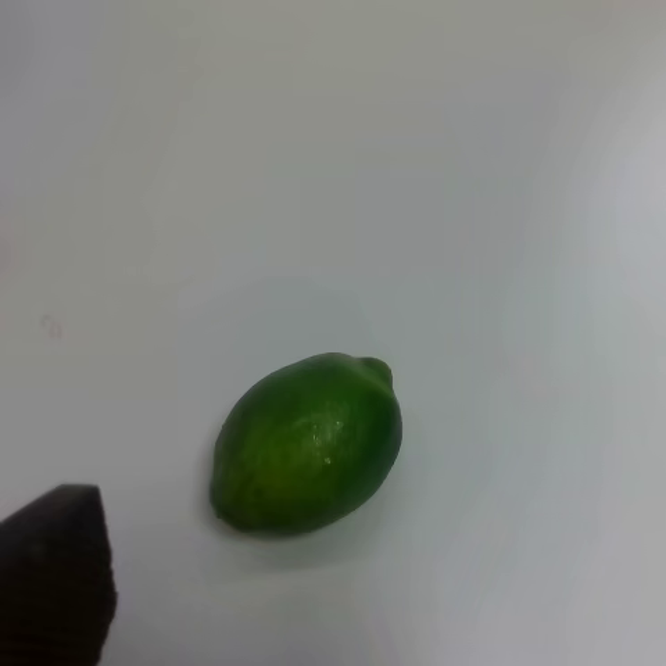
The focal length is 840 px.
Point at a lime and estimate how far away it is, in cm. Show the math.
Location: (308, 441)
Opposite edges: (215, 444), (400, 444)
Size in the image = 400 − 215 = 185 px
True size ≈ 7.7 cm
Depth = focal length × true size / size in the image = 840 × 7.7 / 185 = 35.0 cm
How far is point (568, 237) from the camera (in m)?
0.47
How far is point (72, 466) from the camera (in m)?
0.39
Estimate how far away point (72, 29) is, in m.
0.56
